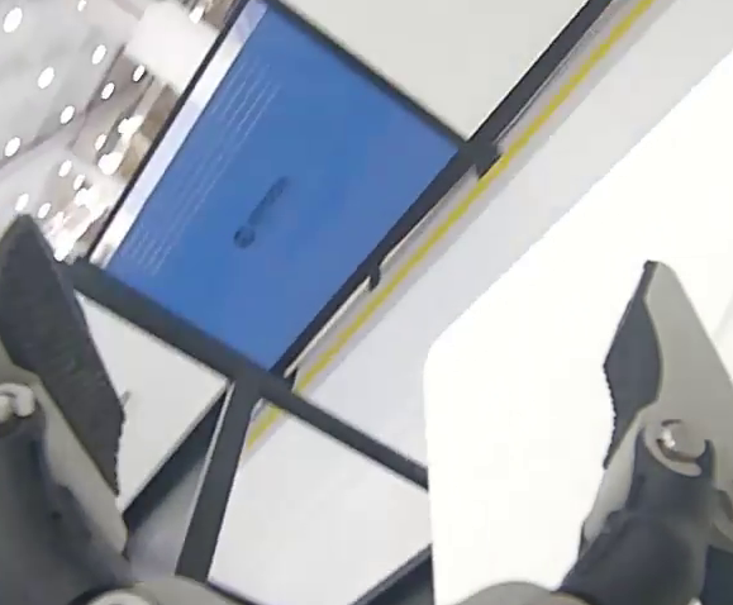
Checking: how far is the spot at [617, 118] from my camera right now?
1.79 m
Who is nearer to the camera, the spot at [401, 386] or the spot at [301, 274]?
the spot at [401, 386]
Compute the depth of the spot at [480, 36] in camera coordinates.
2.16 m
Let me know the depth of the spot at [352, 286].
2.74 m
